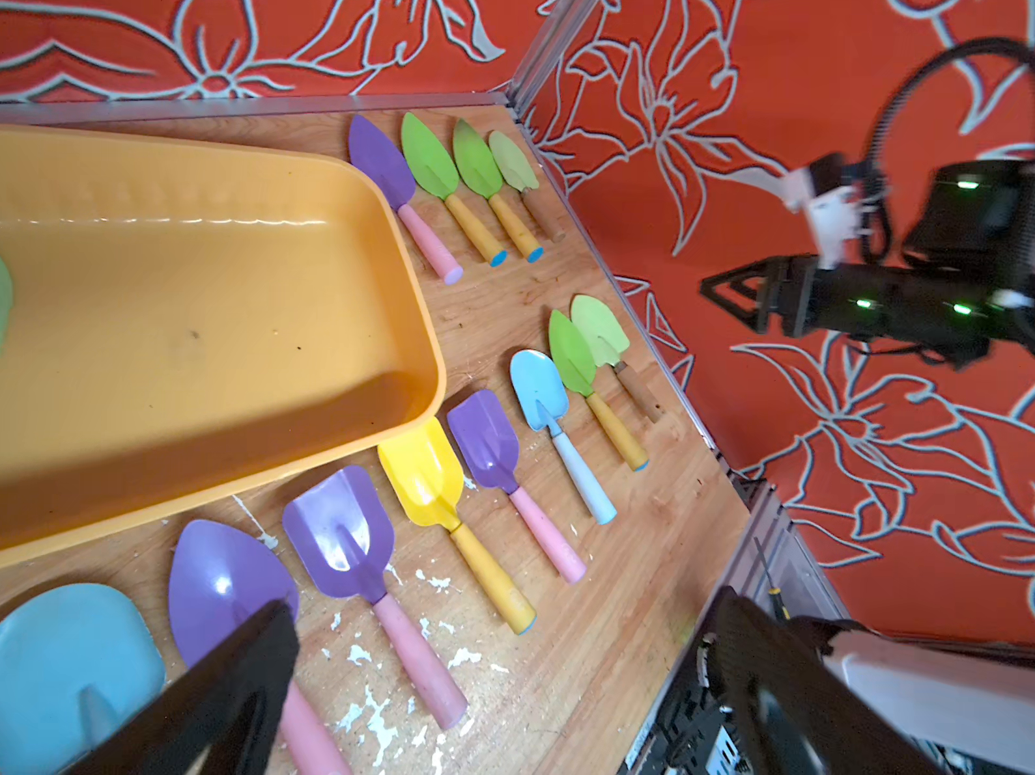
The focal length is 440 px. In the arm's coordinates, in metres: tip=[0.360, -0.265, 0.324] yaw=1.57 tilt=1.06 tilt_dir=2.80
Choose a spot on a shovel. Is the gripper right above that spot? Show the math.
Shovel: pixel (481, 426)
Where the gripper would land: (292, 622)
Offset right in the picture: about 0.144 m
Offset up in the picture: about 0.168 m
Picture right, in the arm's axes = (cos(yaw), sin(yaw)) = (cos(1.57), sin(1.57)) = (0.001, 1.000)
Picture up, in the arm's axes = (-sin(yaw), cos(yaw)) = (-1.000, 0.001)
Move = offset right * picture right + offset up * picture up = 0.144 * (0.001, 1.000) + 0.168 * (-1.000, 0.001) = (-0.168, 0.144) m
Target = tip + move = (0.360, -0.265) + (-0.168, 0.144) = (0.192, -0.121) m
Distance to move = sqrt((-0.168)^2 + 0.144^2) = 0.221 m
Lined up (within 0.02 m)? 0.221 >= 0.02, so no
